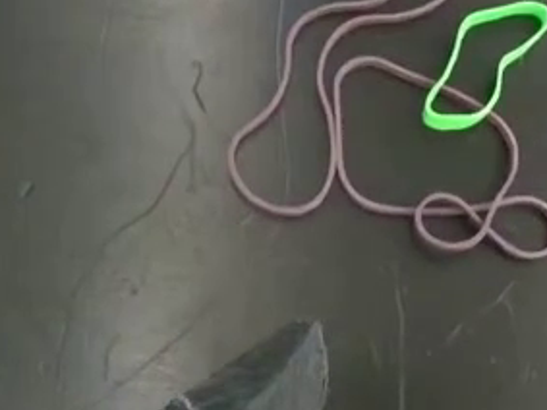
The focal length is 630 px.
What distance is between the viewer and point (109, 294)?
0.669 ft

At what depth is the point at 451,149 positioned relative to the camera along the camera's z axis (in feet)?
0.744

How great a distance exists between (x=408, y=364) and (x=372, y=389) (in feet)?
0.048

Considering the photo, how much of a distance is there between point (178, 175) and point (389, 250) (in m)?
0.074

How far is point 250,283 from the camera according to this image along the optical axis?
20.7 centimetres

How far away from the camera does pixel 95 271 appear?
0.677ft

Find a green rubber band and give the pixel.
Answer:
(486, 64)

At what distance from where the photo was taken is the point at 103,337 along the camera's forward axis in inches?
7.85

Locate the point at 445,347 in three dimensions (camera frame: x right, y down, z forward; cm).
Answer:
(5.7, 4.7, 20.1)

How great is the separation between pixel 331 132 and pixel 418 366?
87 millimetres

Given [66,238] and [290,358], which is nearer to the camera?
[290,358]

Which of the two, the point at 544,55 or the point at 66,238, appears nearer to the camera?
the point at 66,238

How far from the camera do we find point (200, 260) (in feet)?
0.685

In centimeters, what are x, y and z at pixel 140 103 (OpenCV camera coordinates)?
(-4.3, -3.4, 22.7)

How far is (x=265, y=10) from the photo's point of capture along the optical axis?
24.4 cm

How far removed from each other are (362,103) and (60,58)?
4.03 inches

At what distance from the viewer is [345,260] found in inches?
8.28

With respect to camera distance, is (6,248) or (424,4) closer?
(6,248)
